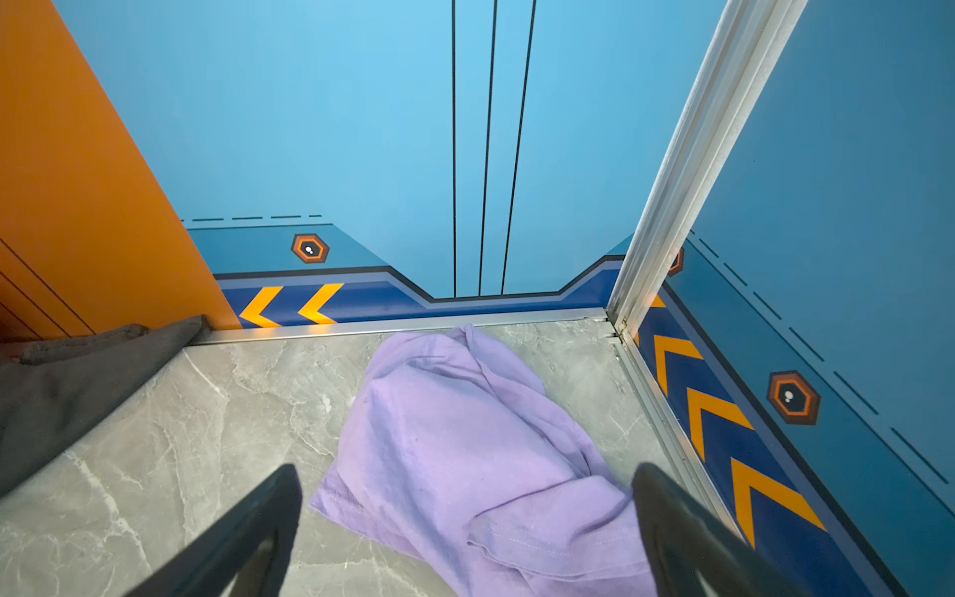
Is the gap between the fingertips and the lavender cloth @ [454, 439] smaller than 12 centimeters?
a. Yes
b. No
b.

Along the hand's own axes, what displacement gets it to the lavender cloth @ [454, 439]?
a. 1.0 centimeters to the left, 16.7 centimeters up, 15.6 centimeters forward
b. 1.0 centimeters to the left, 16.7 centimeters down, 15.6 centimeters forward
b.

